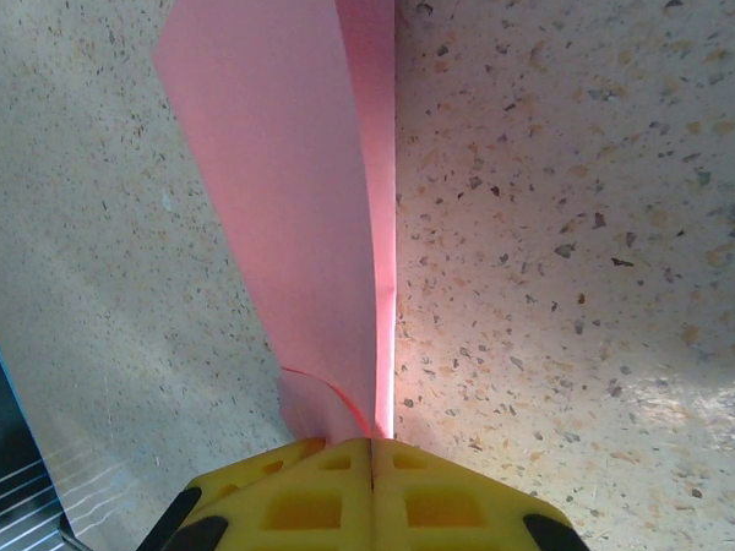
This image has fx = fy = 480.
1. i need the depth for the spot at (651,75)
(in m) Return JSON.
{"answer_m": 0.090}
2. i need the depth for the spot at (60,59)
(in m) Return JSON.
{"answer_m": 0.237}
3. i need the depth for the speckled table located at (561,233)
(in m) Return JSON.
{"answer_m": 0.108}
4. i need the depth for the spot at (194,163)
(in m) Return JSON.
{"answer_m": 0.190}
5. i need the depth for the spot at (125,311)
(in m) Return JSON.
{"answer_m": 0.272}
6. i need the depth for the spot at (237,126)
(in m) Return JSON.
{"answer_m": 0.169}
